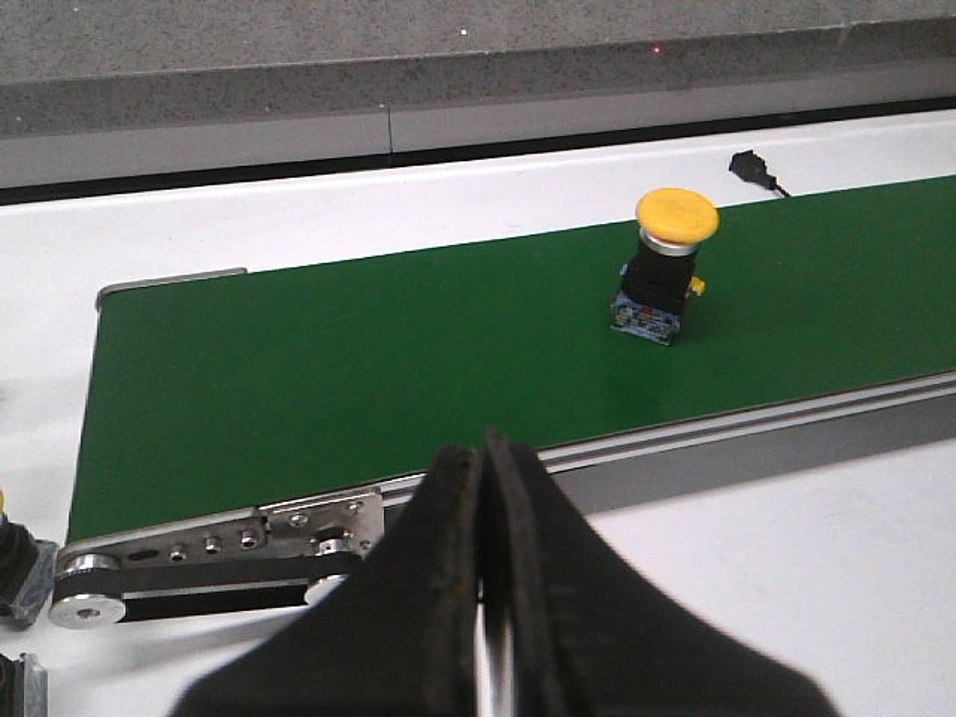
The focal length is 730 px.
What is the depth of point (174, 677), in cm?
33.0
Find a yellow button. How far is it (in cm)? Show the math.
Position in the image: (672, 215)
Edges: (637, 216), (717, 216)
Span in pixels = 717 - 637 = 80 px
Real span ≈ 3.5 cm
Depth = focal length · real span / span in pixels = 730 · 3.5 / 80 = 31.9 cm
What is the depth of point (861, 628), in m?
0.352
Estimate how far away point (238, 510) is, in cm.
30.9
